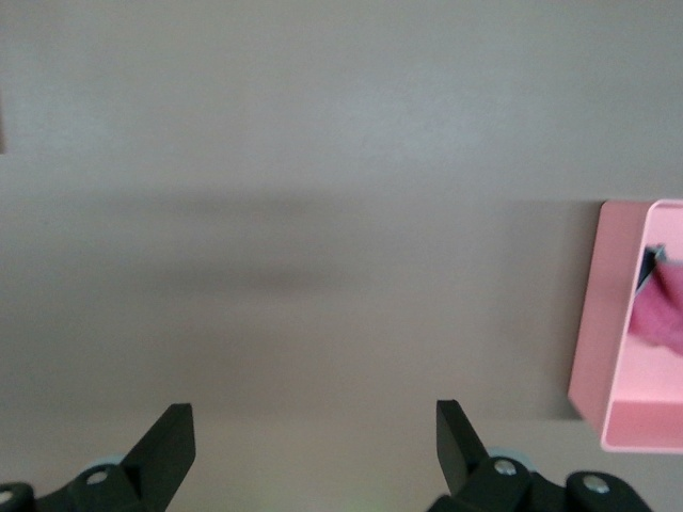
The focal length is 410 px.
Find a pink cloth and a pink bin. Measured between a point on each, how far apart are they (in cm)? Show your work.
Pink cloth: at (657, 304), depth ≈ 55.2 cm
Pink bin: at (626, 381), depth ≈ 60.7 cm
Difference in the image plane ≈ 12.0 cm
Depth difference = 60.7 - 55.2 = 5.5 cm
Straight-line distance = √(difference in the image plane² + depth difference²) = √(12.0² + 5.5²) = 13.2 cm
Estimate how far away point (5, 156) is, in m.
0.536
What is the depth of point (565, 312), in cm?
59.0
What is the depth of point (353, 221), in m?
0.559
